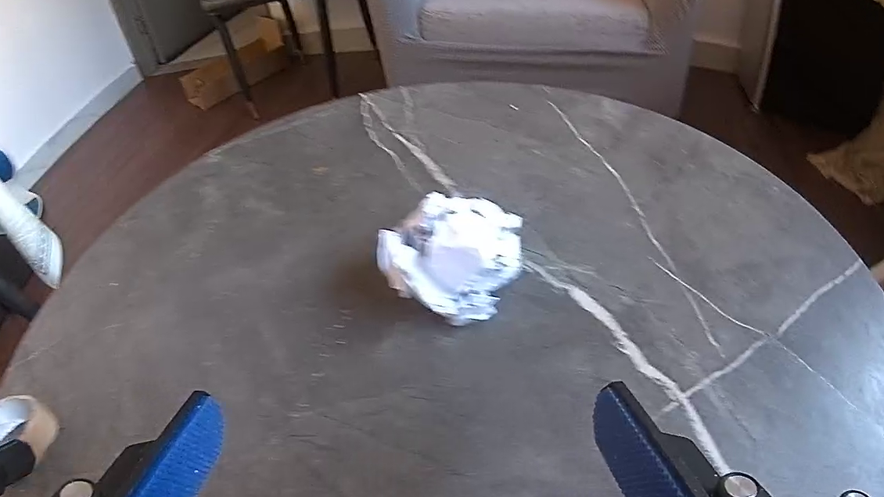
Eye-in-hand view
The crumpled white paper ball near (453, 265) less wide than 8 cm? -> Yes
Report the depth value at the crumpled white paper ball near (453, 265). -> 7.1 in
